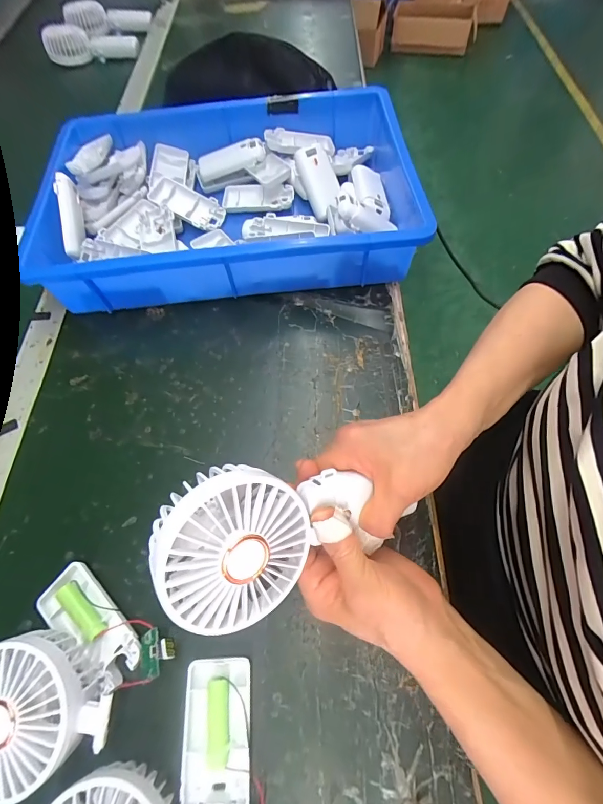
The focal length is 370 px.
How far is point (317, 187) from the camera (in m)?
0.463
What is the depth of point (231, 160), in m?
0.496
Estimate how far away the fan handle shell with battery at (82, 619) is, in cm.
28.7
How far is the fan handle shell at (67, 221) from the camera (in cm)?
42.5
